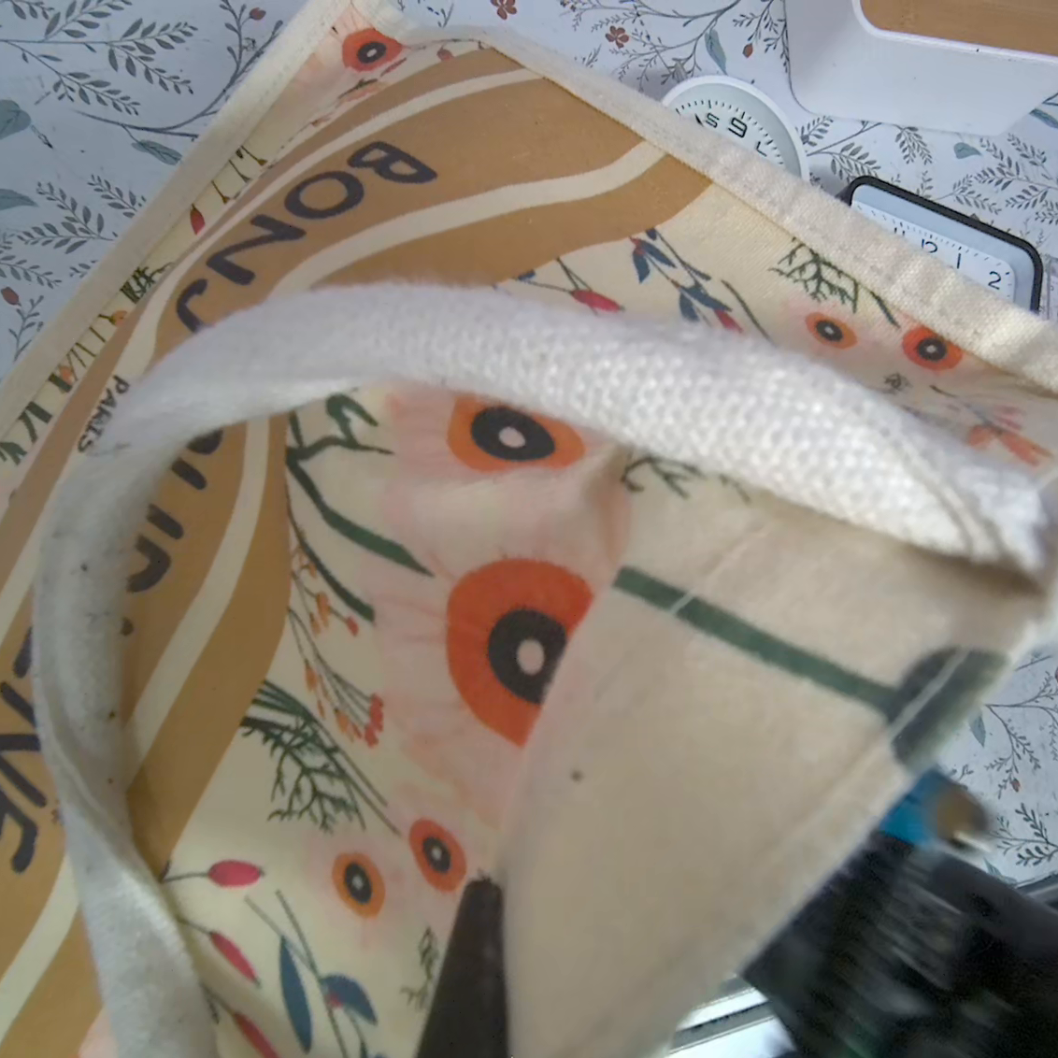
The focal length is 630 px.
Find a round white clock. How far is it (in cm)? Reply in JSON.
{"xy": [722, 103], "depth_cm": 36.3}
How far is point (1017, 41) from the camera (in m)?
0.377
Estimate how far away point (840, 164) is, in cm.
41.9
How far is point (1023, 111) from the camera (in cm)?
41.8
